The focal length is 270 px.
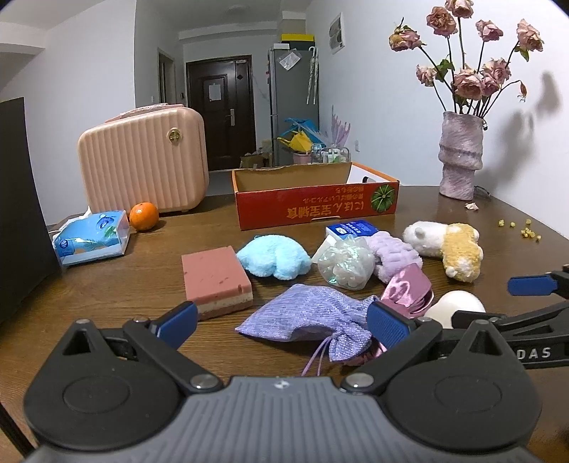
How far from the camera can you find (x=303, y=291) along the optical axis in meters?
0.237

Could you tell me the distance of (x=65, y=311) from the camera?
26.7cm

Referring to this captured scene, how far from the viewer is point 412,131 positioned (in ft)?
3.799

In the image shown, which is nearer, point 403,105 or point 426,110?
point 426,110

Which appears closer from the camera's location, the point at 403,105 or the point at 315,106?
the point at 403,105

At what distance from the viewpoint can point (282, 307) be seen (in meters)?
0.230

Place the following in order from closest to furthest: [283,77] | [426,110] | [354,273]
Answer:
[354,273], [426,110], [283,77]

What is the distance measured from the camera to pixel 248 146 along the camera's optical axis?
4645 millimetres

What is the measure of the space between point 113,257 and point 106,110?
2691 mm

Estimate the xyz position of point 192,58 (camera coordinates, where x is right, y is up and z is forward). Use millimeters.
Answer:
(-1595, 3177, 3734)

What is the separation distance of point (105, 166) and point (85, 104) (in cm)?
265.5

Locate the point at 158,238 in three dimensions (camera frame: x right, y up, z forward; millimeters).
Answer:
(-237, 1, 468)

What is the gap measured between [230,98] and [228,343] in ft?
15.800

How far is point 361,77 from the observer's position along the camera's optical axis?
1.604 metres

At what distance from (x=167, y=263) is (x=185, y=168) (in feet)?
0.782

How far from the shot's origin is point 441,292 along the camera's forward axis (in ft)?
0.949

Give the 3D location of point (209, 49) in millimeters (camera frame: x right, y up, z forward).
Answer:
(-1286, 3317, 3702)

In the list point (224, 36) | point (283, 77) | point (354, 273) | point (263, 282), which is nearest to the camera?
point (354, 273)

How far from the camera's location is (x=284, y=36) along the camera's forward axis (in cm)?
255.0

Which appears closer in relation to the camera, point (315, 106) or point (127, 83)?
point (127, 83)

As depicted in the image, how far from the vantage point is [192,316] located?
0.130 meters

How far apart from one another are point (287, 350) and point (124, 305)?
215 millimetres

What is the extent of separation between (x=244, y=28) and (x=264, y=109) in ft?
5.206
